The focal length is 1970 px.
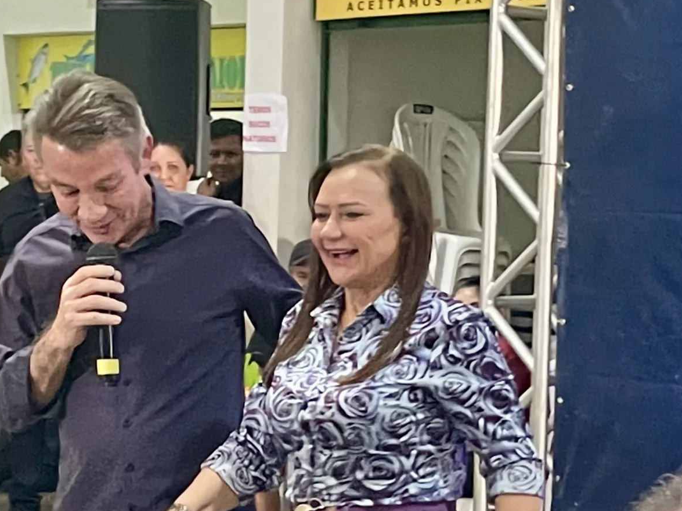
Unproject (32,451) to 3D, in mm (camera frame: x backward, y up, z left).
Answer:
(-8659, -864, 1358)

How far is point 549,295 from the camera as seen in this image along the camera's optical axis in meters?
6.44

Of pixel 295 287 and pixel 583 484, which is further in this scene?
pixel 583 484

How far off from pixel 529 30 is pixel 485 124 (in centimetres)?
43

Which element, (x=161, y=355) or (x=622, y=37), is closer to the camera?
(x=161, y=355)

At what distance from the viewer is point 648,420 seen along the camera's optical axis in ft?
20.1

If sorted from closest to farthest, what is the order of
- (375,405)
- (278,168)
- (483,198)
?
(375,405) < (483,198) < (278,168)

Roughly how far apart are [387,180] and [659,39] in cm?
279

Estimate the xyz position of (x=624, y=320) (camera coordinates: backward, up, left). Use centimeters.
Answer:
(-621, -20, -89)

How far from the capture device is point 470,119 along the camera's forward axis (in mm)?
9826

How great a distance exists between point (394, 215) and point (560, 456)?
303 cm

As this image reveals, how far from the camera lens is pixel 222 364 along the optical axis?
3.76 m

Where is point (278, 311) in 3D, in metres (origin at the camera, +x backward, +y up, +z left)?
(-3.84, -0.11, 0.12)

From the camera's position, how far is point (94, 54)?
376 inches

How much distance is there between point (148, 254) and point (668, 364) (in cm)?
273

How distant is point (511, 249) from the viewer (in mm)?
7579

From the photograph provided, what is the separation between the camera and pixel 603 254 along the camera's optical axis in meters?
6.29

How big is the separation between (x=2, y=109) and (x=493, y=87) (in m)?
5.15

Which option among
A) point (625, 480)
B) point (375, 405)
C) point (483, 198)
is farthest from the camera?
point (483, 198)

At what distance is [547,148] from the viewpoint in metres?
6.49

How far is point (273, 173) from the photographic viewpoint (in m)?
8.91

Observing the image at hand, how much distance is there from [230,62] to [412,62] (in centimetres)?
99

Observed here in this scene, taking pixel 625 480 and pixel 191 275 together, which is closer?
pixel 191 275
